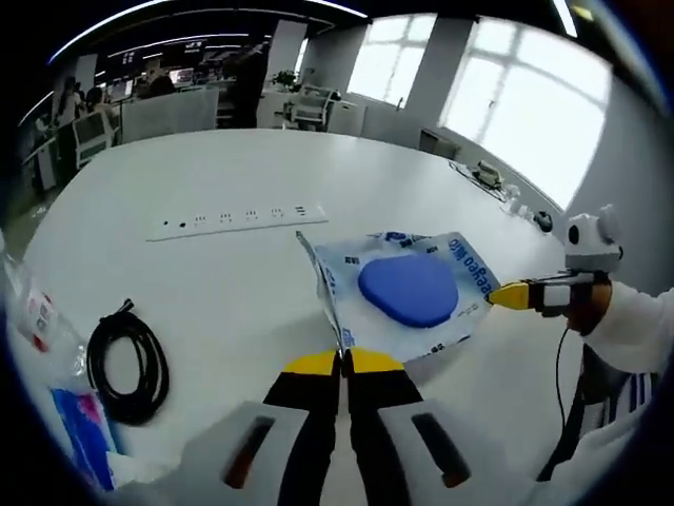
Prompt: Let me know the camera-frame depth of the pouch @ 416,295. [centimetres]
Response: 17.8 centimetres

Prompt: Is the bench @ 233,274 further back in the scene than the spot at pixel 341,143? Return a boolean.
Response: False

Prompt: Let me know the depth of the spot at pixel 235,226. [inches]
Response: 11.7 inches

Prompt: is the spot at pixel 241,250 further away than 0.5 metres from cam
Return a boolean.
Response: False

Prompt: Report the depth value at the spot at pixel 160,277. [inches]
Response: 7.8 inches

